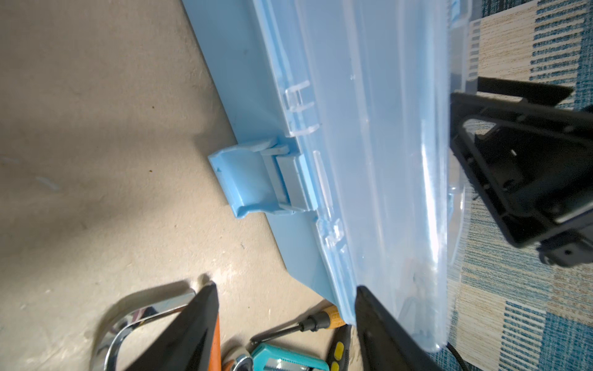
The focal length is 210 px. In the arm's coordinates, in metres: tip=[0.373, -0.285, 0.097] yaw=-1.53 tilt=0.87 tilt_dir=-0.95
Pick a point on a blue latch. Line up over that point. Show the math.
Blue latch: pixel (262, 174)
Spot straight below the gripper: (205, 252)
Offset right in the picture ~ 0.014 m
Offset up in the picture ~ 0.052 m
Picture right, in the arm's axes = (cos(yaw), sin(yaw)) = (cos(-1.53), sin(-1.53)) = (0.041, -0.999)
Picture up, in the arm's axes = (-sin(yaw), cos(yaw)) = (0.999, 0.041)
Move = offset right * picture right + offset up * picture up = 0.014 * (0.041, -0.999) + 0.052 * (0.999, 0.041) = (0.053, -0.012) m
Goal = tip + move = (0.373, -0.285) + (0.053, -0.012) = (0.426, -0.297) m
Distance to move = sqrt(0.053**2 + (-0.012)**2) = 0.054 m
Lined up before the move (within 0.02 m)? 0.054 >= 0.02, so no
